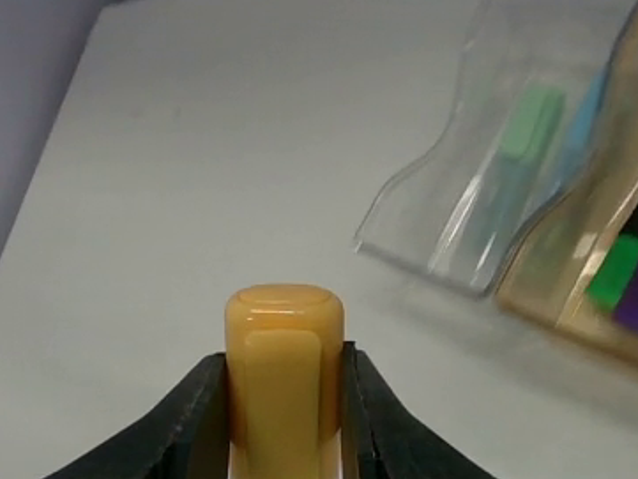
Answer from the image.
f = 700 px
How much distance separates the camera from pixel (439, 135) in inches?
Approximately 16.7 in

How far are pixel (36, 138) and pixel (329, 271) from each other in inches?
Approximately 16.3 in

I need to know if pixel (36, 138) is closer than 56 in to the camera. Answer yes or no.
Yes

